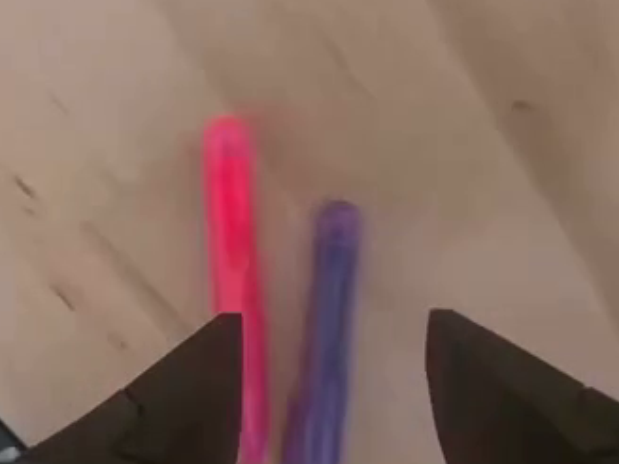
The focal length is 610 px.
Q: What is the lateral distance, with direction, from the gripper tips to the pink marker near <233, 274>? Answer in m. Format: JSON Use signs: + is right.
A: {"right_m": -0.02}
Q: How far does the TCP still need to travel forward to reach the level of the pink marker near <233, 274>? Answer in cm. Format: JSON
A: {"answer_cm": 3}
